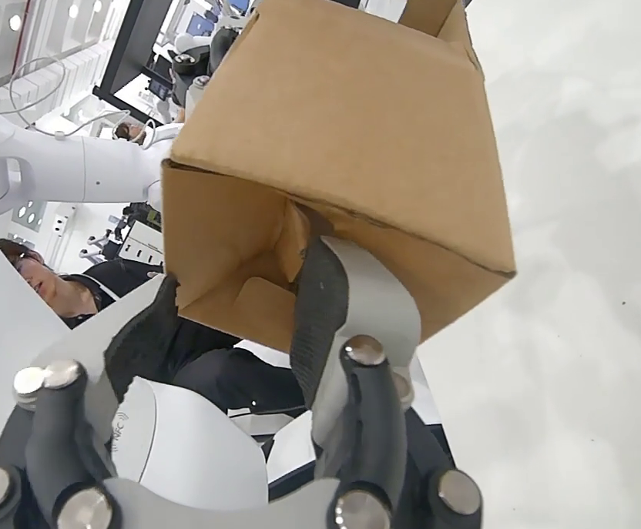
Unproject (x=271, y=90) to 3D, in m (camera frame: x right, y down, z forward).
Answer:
(-0.015, -0.049, 0.106)

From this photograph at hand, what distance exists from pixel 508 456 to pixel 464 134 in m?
0.22

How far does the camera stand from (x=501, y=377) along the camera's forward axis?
282 mm

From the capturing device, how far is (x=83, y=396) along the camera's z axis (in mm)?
68

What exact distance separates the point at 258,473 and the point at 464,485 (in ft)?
1.31

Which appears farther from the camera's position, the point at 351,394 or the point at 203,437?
the point at 203,437

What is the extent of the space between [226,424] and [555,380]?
31.6 cm

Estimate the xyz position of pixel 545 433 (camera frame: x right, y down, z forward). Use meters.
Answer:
(0.128, 0.099, 0.247)

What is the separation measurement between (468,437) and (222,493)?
23.3cm

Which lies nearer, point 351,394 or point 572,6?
point 351,394

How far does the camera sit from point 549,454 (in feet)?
0.79

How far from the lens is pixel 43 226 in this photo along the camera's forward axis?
3038mm

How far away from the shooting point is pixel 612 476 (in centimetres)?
21.4

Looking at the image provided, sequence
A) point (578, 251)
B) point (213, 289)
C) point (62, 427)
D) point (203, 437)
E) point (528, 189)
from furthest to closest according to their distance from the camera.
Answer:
point (203, 437) → point (528, 189) → point (578, 251) → point (213, 289) → point (62, 427)

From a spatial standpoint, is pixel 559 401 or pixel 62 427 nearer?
pixel 62 427

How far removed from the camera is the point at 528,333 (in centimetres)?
28.2

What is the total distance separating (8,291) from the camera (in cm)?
27.4

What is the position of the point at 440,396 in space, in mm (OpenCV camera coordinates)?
(86, 102, 310)

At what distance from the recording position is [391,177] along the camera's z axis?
0.10 metres

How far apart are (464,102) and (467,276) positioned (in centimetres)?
6.1

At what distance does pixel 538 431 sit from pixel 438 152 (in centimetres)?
21.2

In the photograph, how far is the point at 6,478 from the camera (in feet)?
0.18

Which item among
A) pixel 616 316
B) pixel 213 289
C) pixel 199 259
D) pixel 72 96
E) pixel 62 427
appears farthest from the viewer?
pixel 72 96
